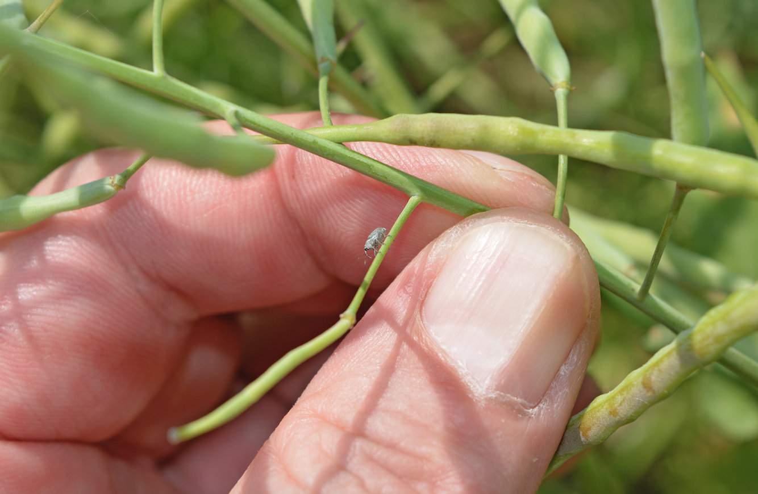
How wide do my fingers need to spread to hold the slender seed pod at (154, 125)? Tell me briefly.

Measured across, the slender seed pod at (154, 125) comes to 0.4 cm.

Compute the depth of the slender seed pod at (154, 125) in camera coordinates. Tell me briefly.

The slender seed pod at (154, 125) lies at roughly 9.5 cm from the camera.

